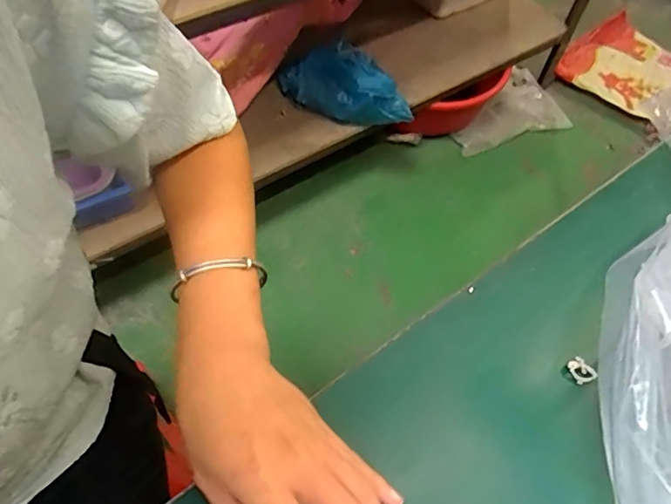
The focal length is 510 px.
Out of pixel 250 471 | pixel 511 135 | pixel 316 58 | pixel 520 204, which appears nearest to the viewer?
pixel 250 471

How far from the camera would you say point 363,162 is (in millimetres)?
1374

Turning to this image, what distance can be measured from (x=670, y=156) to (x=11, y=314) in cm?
47.0

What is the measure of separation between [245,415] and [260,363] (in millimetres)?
37

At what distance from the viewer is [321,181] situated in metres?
1.335

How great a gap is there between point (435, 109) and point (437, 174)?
174 millimetres

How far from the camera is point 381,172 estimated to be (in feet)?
4.460

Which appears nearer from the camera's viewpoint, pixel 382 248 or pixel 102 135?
pixel 102 135

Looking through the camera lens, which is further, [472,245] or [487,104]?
[487,104]

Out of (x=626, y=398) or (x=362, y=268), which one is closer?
(x=626, y=398)

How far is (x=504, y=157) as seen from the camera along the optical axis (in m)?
1.361

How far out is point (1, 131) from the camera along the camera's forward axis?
8.67 inches

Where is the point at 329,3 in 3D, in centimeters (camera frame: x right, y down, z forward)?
(-1.4, -62.3, 129.0)

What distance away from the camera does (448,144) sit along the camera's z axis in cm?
140.0

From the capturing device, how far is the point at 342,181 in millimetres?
1345

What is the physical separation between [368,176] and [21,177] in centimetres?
115.3

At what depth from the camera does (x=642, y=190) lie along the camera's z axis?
405mm

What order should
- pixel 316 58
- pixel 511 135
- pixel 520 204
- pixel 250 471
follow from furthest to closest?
pixel 511 135 > pixel 520 204 > pixel 316 58 > pixel 250 471

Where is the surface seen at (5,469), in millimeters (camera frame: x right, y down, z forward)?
(-188, 124, 292)

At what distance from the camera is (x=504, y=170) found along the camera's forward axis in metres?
1.332

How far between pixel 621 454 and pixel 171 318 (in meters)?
1.040

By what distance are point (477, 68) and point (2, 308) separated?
1234mm

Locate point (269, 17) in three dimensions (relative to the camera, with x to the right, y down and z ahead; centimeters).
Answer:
(-15.0, -53.7, 117.4)
